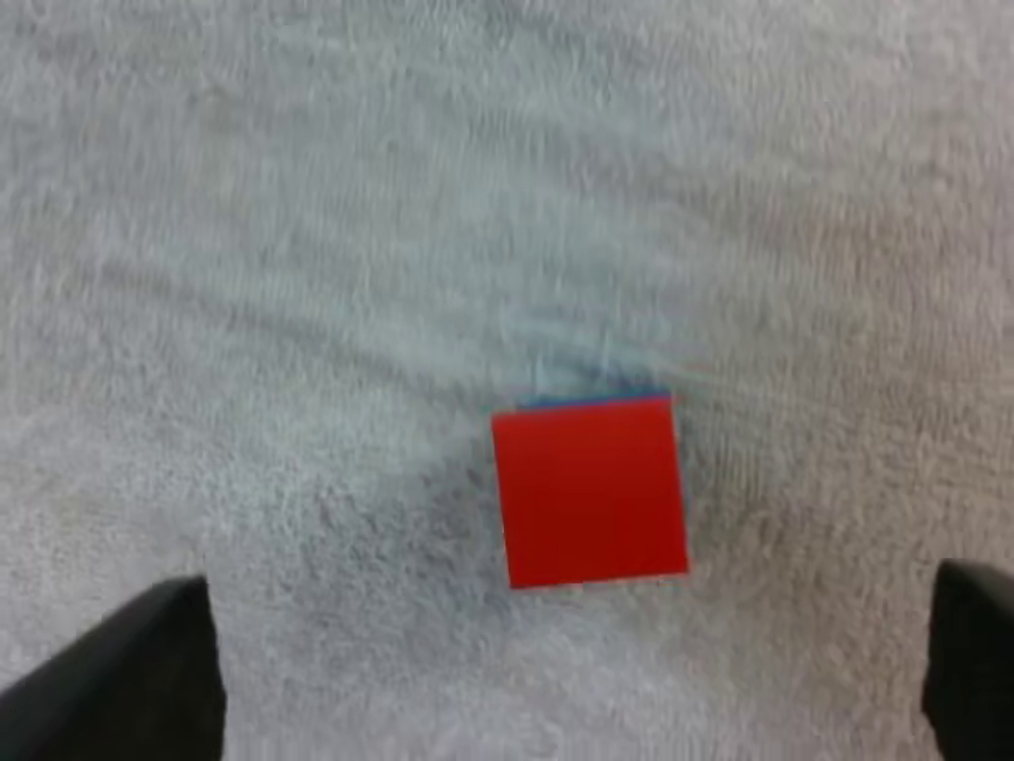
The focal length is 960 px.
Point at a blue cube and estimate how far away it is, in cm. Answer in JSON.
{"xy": [593, 406], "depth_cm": 23.8}
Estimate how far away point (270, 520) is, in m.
0.283
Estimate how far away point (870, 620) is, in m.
0.277
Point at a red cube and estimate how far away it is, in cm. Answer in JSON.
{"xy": [590, 492], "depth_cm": 23.7}
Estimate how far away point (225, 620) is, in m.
0.284
